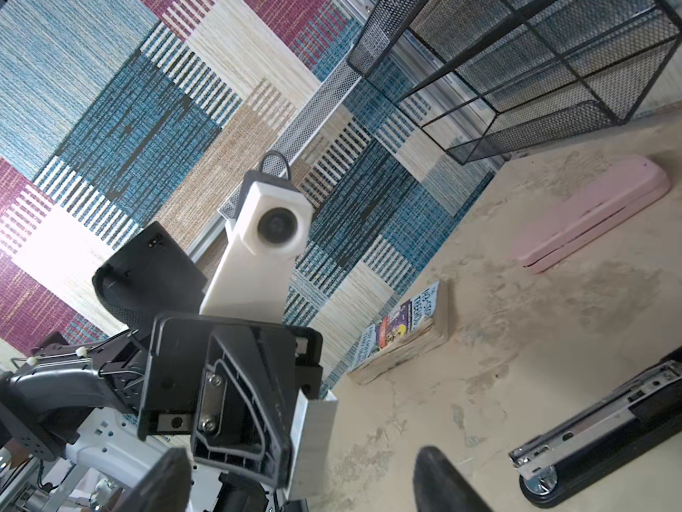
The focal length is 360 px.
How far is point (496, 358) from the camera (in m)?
0.438
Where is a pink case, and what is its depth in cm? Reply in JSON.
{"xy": [632, 182], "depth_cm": 39.4}
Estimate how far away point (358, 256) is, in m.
0.806
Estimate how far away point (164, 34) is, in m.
0.710
